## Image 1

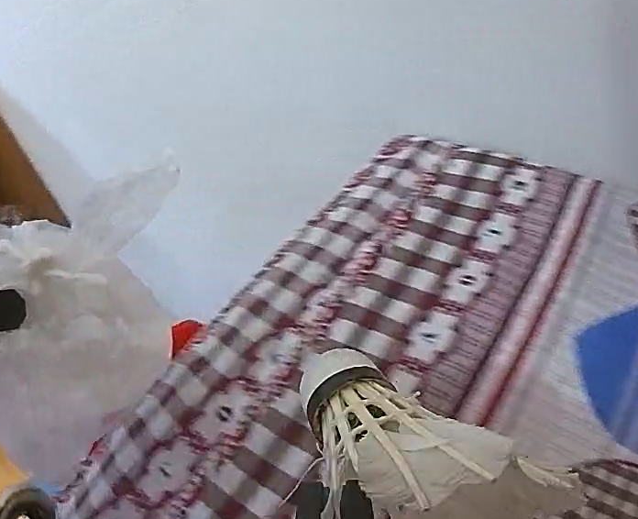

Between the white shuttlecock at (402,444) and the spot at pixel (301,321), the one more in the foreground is the white shuttlecock at (402,444).
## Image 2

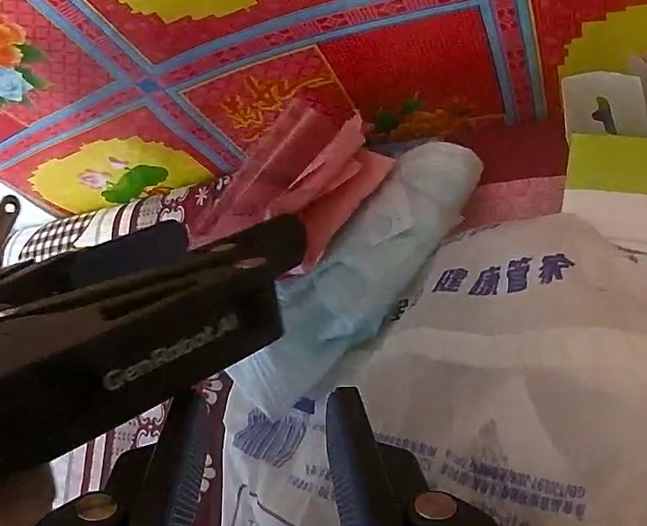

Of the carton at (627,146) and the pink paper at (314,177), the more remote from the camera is the pink paper.
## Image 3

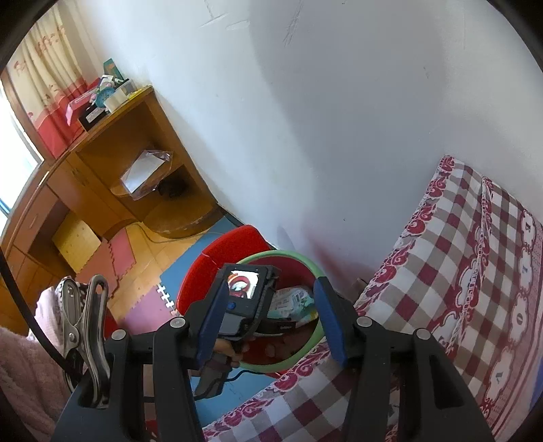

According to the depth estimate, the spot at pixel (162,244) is 1.18 m from the camera.
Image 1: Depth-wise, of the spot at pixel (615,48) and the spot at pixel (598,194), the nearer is the spot at pixel (615,48).
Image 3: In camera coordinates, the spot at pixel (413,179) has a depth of 0.19 m.
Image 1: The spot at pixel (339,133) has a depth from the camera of 0.44 m.
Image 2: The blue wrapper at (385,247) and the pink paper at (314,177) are 0.04 m apart.
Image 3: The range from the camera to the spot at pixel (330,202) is 0.35 m.
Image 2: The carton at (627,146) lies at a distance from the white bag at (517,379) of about 0.09 m.
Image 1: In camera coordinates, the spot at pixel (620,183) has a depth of 0.31 m.
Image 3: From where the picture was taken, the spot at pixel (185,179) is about 1.07 m away.
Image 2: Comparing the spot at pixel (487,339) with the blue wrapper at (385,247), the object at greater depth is the blue wrapper at (385,247).
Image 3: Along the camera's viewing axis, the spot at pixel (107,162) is 0.82 m out.
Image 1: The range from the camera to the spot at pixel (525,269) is 0.28 m.
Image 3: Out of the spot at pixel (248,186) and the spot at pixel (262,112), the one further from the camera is the spot at pixel (248,186).
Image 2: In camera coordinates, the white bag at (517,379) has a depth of 0.12 m.
